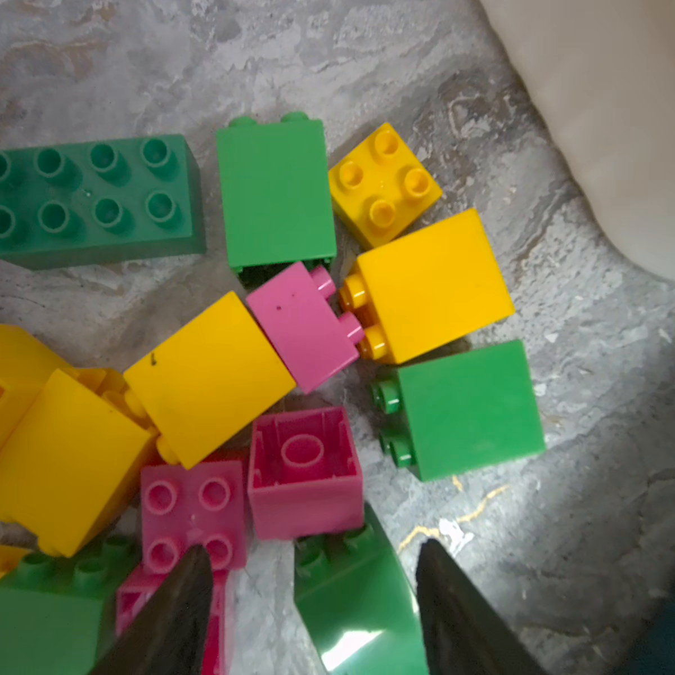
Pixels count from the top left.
### To help a person at the camera spot the yellow lego seen at 423,291, should I tell them it's right or left of the small yellow square plastic brick seen at 213,376?
right

### To crop this photo so the yellow lego seen at 423,291 is cut out but the small yellow square plastic brick seen at 213,376 stays in, which side should be trimmed: left or right?
right

